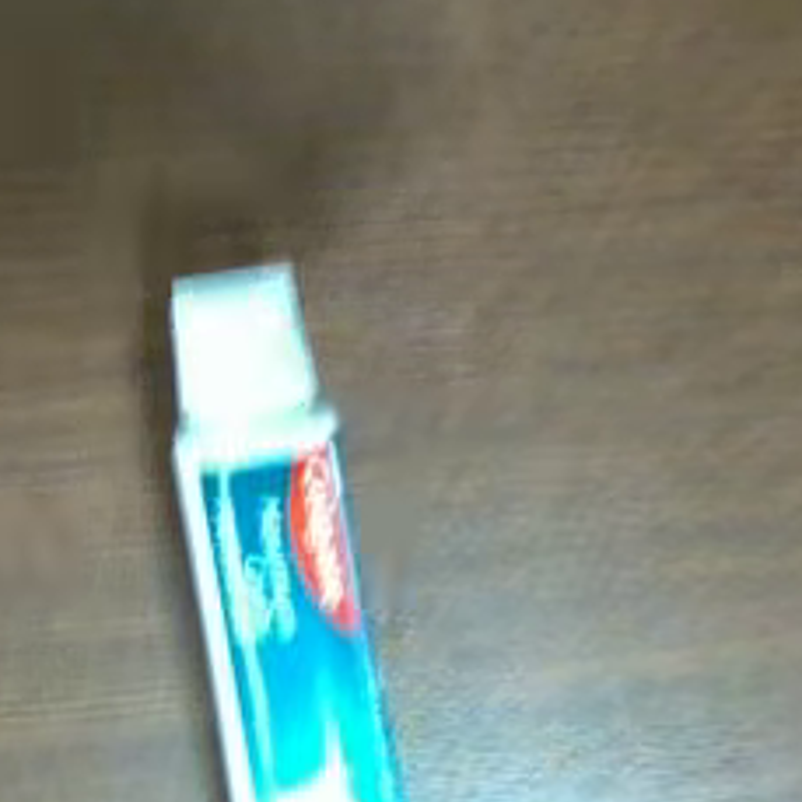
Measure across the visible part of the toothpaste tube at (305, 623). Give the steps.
True span ~ 2.0 cm
Endpoints: (209, 639), (361, 615)
Apparent span = sqrt((361 - 209)**2 + (639 - 615)**2) = 154 px
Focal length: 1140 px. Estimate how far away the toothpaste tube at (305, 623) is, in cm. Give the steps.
Depth = focal length * true span / apparent span = 1140 * 2.0 / 154 = 14.8 cm
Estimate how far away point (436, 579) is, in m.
0.168
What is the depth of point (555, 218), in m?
0.171
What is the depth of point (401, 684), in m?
0.167
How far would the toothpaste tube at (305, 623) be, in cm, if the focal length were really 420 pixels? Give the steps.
Depth = focal length * true span / apparent span = 420 * 2.0 / 154 = 5.5 cm
